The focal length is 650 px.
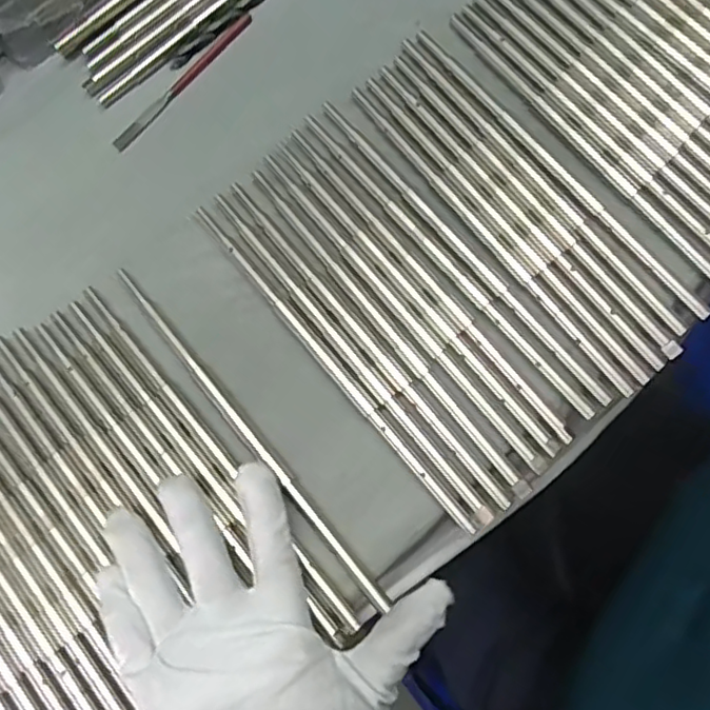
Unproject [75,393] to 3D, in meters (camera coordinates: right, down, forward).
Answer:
(-0.139, 0.019, 0.325)

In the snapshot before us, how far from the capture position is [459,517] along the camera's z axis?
30.1cm

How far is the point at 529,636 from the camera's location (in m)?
0.389

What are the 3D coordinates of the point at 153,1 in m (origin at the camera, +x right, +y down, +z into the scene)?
(-0.116, -0.203, 0.375)

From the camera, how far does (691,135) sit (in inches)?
13.28

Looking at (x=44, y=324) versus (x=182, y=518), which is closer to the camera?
(x=182, y=518)

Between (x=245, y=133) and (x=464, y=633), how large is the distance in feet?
1.072

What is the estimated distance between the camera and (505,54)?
35.6cm

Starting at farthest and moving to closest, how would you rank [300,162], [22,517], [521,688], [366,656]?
[521,688] → [300,162] → [22,517] → [366,656]

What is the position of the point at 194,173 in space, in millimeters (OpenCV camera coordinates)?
(-86, -98, 352)

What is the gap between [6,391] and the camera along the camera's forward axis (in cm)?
32.7

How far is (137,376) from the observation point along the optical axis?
0.326 metres

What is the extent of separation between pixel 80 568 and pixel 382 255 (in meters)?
0.207

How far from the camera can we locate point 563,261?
1.067 feet

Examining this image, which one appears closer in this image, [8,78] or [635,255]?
[635,255]

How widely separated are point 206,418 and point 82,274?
10.4cm

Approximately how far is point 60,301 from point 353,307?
15.2 centimetres

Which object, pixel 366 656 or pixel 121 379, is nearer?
pixel 366 656

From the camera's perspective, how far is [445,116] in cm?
35.1

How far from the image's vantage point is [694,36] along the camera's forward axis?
1.146ft

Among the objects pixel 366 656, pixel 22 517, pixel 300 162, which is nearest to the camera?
pixel 366 656

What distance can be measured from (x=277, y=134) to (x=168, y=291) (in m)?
0.104

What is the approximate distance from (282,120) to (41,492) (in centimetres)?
22.7
